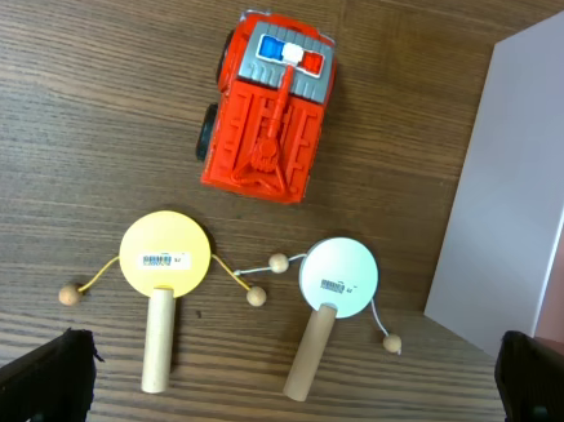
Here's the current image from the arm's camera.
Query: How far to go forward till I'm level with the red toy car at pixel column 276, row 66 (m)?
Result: 0.12m
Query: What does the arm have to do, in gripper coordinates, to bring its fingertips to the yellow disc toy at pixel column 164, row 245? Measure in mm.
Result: left: 75mm, down: 54mm, forward: 131mm
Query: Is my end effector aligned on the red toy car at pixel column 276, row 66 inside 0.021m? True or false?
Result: false
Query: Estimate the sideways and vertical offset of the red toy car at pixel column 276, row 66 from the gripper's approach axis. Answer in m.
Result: left: 0.01m, up: 0.04m
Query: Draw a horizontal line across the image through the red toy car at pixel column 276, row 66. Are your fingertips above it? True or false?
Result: false
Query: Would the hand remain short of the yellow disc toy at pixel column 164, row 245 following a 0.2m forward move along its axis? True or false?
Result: false
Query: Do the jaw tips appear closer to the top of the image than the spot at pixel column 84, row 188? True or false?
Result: false
